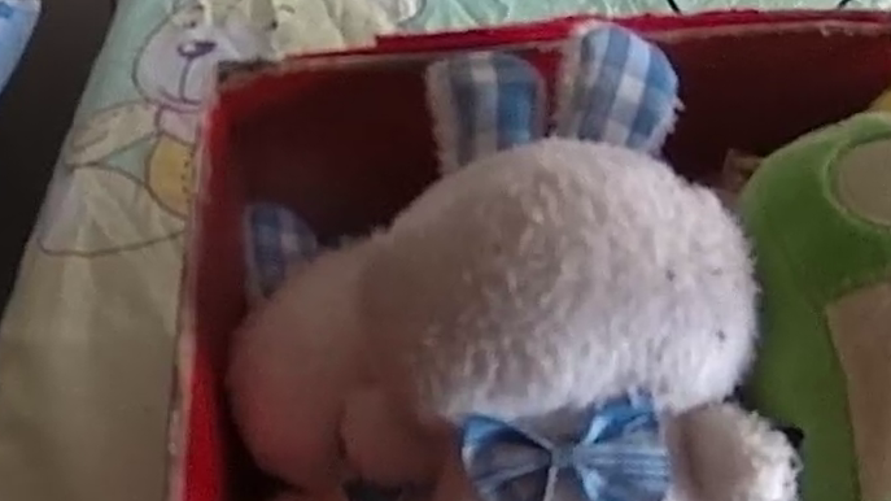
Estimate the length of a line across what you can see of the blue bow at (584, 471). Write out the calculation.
Physical size ~ 3.9 cm
Opposite edges: (474, 486), (668, 460)
Size in pixels = sqrt((668 - 474)**2 + (486 - 460)**2) = 196 px
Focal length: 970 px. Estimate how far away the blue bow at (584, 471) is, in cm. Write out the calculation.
Distance from the camera = focal length * physical size / size in pixels = 970 * 3.9 / 196 = 19.3 cm
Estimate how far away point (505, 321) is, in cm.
17.5
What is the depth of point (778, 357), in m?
0.19
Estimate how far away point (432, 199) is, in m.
0.20
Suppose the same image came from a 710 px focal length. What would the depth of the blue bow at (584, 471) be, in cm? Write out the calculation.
Distance from the camera = focal length * physical size / size in pixels = 710 * 3.9 / 196 = 14.1 cm
